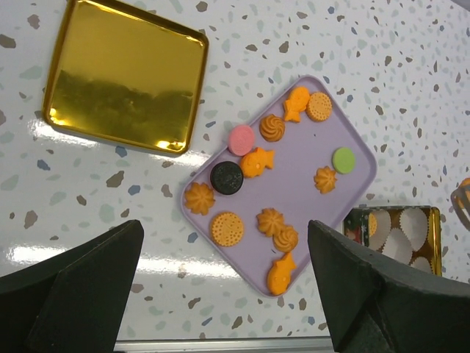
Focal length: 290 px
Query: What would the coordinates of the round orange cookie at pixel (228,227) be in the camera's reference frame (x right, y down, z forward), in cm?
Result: [-1.6, 6.7, 39.3]
